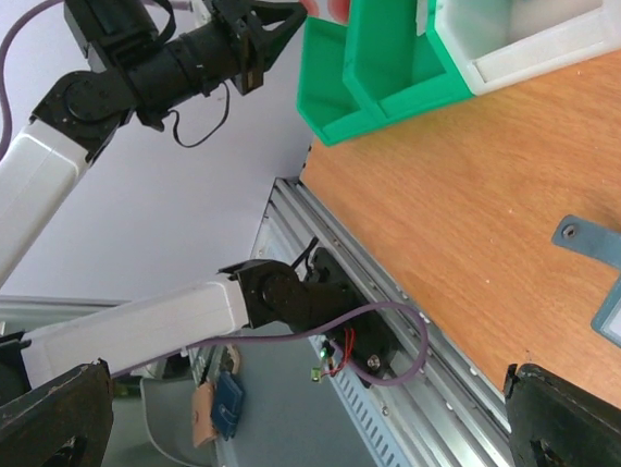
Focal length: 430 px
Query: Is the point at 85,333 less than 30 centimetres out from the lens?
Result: no
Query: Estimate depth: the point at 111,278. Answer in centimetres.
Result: 73.9 centimetres
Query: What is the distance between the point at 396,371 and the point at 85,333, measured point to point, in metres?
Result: 0.299 metres
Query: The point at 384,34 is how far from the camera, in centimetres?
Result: 45.0 centimetres
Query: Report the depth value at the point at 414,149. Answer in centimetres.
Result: 45.8 centimetres
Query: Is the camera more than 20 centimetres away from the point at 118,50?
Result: yes
